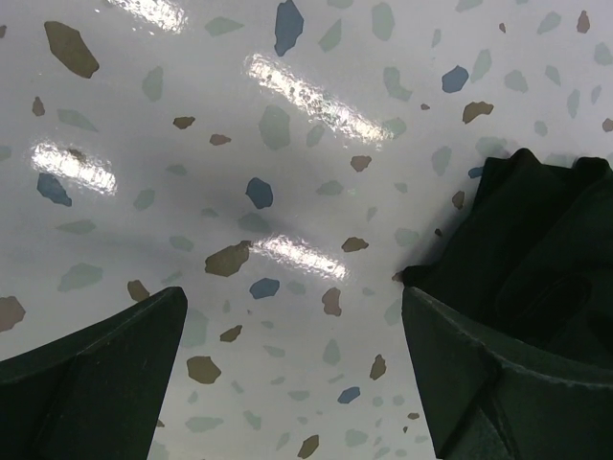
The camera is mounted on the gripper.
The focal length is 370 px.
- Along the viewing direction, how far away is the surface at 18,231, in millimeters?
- 155 mm.
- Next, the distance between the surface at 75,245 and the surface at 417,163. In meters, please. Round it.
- 0.17 m.
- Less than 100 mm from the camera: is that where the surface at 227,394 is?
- No.
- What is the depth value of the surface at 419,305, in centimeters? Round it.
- 13 cm.
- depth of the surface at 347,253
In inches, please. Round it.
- 8 in.
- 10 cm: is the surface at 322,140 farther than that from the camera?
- Yes.
